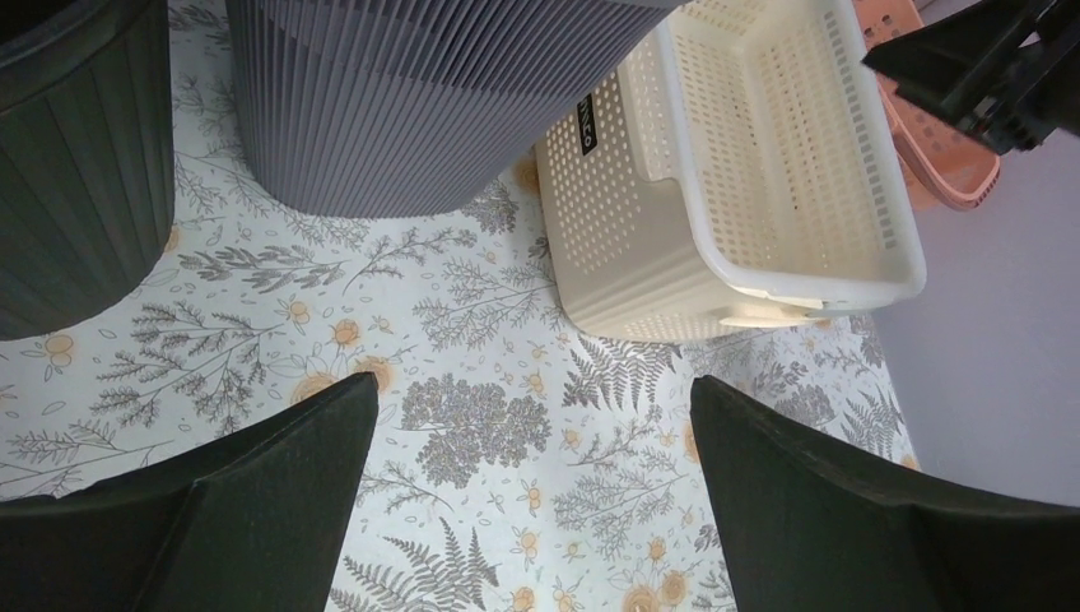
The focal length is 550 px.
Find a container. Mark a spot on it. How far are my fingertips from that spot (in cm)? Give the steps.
Where the fingertips would meet: pixel (534, 381), depth ≈ 14.9 cm
Container: pixel (729, 219), depth ≈ 51.1 cm
Forward = object depth - fingertip depth = 51.1 - 14.9 = 36.2 cm
Right of the fingertips ≈ 17.7 cm
Down from the fingertips ≈ -10.5 cm
Distance = √(forward² + right² + down²) = √(36.2² + 17.7² + (-10.5)²) = 41.6 cm
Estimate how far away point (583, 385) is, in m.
0.509
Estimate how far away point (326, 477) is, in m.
0.114
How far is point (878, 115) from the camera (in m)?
0.494
